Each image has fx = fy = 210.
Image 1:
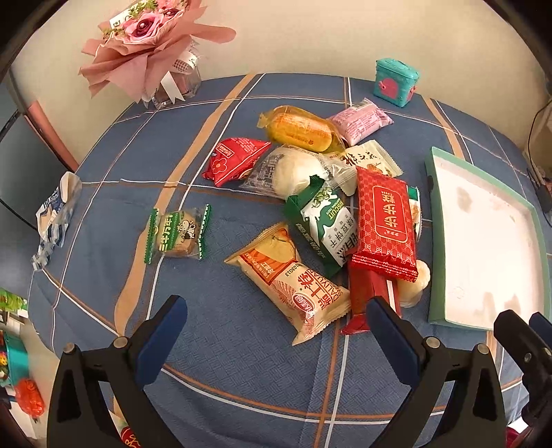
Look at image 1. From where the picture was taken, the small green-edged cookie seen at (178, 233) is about 18 centimetres away.
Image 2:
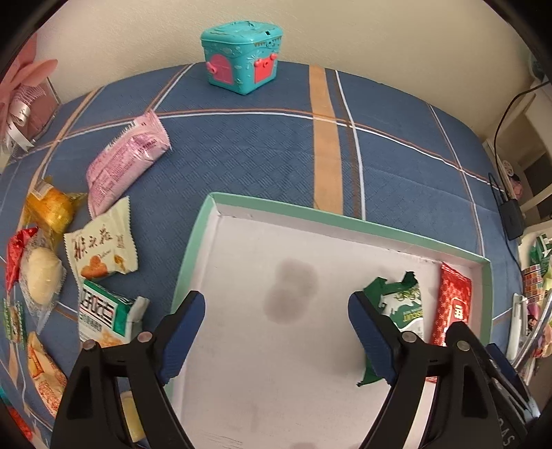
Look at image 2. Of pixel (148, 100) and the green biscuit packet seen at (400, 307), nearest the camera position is the green biscuit packet seen at (400, 307).
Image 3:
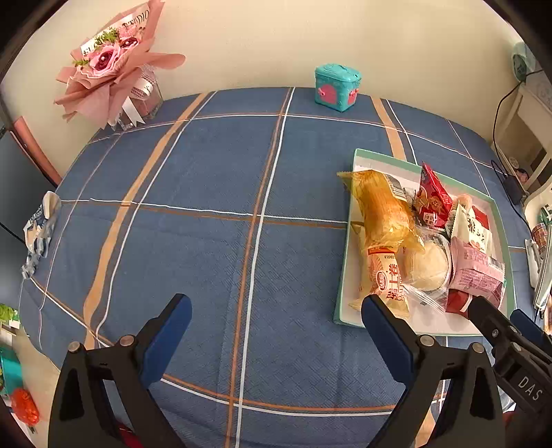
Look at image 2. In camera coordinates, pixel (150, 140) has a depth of 15 centimetres.
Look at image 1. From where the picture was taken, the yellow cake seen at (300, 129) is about 20 centimetres away.
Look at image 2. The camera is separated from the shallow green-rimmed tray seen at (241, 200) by 14 centimetres.
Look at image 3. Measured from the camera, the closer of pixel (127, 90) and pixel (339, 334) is pixel (339, 334).
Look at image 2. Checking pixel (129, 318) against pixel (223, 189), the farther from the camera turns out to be pixel (223, 189).
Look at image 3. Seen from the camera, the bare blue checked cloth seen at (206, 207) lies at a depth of 26 centimetres.
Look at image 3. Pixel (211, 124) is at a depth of 35 centimetres.
